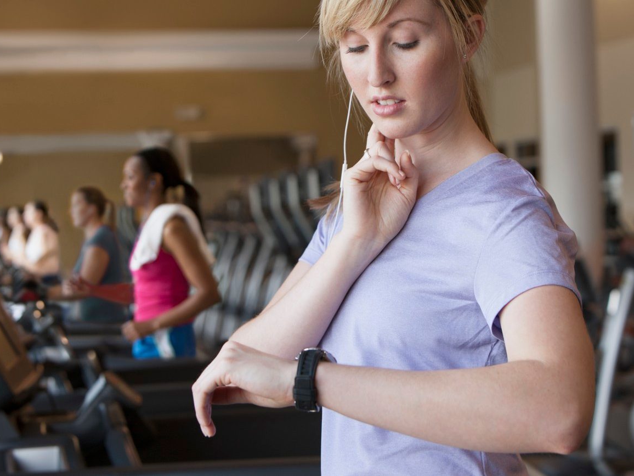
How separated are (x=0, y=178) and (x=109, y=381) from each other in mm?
496

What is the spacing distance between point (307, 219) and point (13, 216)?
3356 millimetres

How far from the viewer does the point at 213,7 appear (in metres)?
10.0

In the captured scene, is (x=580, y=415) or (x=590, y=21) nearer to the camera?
(x=580, y=415)

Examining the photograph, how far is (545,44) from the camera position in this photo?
6813 mm

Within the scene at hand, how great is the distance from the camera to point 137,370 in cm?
209

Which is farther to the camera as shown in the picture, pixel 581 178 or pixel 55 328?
pixel 581 178

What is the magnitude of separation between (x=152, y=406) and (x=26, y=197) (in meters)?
0.60

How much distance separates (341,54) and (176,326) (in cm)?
101

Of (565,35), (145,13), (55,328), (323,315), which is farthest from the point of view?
(565,35)

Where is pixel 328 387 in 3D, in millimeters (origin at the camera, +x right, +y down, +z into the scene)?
(10, 128, 713)

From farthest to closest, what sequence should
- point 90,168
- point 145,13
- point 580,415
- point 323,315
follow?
point 145,13
point 90,168
point 323,315
point 580,415

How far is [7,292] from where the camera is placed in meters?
2.16

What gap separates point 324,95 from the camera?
4.23 feet

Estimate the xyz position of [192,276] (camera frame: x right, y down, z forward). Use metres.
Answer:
(-0.26, 0.08, 1.70)

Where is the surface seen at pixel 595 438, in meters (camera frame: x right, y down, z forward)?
(1.17, 0.84, 3.46)

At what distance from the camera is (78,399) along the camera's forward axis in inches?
85.9

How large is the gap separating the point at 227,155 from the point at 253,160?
4.45 ft

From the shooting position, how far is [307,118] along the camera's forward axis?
11.2m

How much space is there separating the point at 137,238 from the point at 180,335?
24cm

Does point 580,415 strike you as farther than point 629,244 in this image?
No

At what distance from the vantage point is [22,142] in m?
1.98

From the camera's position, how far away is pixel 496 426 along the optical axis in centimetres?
67
